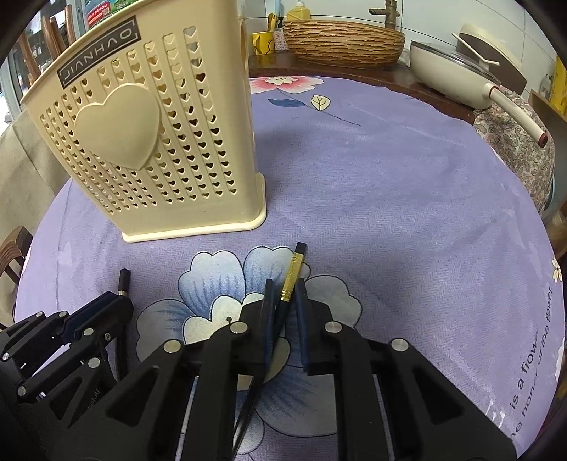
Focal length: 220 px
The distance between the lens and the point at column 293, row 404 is 88 mm.
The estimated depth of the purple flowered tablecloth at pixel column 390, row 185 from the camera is 172 mm.
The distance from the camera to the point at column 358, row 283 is 126 mm.
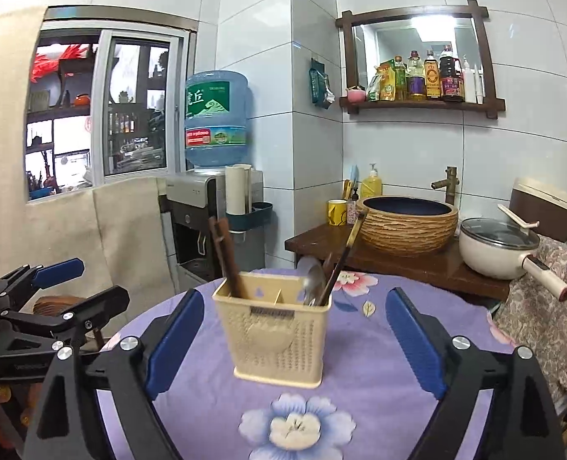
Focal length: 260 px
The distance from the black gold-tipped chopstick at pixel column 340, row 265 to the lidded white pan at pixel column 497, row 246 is 523 mm.
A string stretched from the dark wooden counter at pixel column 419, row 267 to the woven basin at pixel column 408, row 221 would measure 140 mm.
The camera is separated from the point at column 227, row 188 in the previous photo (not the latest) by 126 mm.
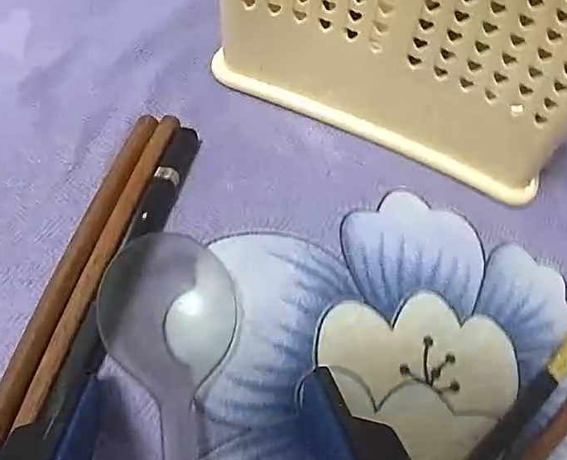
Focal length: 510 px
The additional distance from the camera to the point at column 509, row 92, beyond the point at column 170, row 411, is 22 mm.
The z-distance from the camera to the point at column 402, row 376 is 133 mm.
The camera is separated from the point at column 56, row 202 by 149 mm.
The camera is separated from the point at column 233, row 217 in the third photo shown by 155 mm.
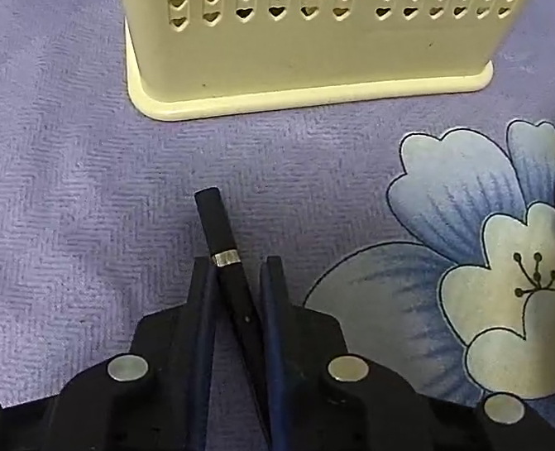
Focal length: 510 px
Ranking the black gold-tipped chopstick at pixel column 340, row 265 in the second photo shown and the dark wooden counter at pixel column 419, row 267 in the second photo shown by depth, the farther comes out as the dark wooden counter.
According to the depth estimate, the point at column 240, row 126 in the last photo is 154 mm from the camera.
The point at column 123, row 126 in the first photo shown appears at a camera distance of 77 mm.
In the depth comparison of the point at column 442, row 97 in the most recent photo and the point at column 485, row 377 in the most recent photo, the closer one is the point at column 485, row 377 in the most recent photo.
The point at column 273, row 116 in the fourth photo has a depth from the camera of 157 mm.
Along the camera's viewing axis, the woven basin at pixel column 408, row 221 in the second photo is 681 mm out.
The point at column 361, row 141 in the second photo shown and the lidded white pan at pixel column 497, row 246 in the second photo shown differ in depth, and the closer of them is the lidded white pan at pixel column 497, row 246 in the second photo shown.
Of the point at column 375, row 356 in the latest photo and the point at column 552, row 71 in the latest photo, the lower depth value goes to the point at column 375, row 356 in the latest photo.
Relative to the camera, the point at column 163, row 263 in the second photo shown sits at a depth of 1095 mm.
